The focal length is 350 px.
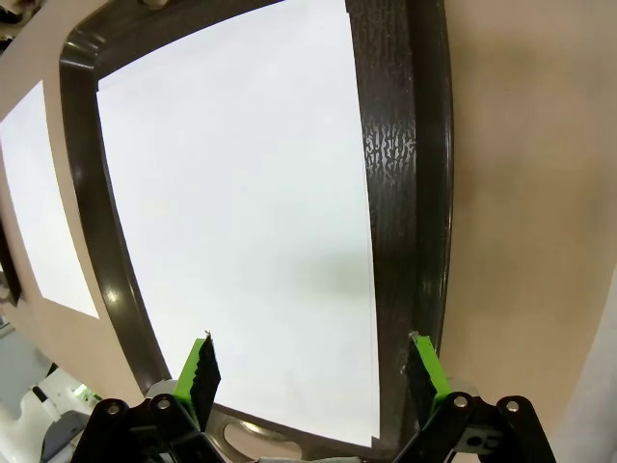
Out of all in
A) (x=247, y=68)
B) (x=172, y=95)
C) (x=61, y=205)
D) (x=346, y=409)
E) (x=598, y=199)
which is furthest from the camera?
(x=61, y=205)

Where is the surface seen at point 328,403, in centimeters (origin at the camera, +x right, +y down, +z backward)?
(1.3, 12.3, -24.7)

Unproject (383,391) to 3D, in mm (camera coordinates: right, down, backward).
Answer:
(49, 101, -220)

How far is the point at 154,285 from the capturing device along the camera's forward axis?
0.282 m

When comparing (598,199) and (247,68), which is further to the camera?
(247,68)

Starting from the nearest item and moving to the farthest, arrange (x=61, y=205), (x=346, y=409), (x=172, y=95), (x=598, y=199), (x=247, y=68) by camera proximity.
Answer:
(x=598, y=199) < (x=247, y=68) < (x=172, y=95) < (x=346, y=409) < (x=61, y=205)

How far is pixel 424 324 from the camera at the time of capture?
7.22 inches

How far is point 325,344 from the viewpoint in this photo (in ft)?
0.738

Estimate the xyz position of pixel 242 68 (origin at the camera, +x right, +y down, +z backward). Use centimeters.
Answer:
(-4.0, -10.0, -18.0)

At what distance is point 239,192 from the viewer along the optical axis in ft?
0.690

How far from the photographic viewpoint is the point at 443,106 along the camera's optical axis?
0.436 ft

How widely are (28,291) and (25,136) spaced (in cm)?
33.1

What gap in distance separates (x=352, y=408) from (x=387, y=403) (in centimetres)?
2.9

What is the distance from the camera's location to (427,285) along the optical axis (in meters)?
0.175

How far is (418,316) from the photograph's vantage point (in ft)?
0.612

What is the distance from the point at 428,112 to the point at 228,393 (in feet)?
0.923

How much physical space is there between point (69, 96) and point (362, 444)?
376 mm

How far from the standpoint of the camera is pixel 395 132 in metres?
0.160

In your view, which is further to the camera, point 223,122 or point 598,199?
point 223,122

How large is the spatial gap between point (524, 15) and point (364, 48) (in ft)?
0.274

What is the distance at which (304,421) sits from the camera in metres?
0.267

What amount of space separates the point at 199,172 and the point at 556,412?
29.5 centimetres

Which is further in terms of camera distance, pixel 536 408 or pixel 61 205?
pixel 61 205
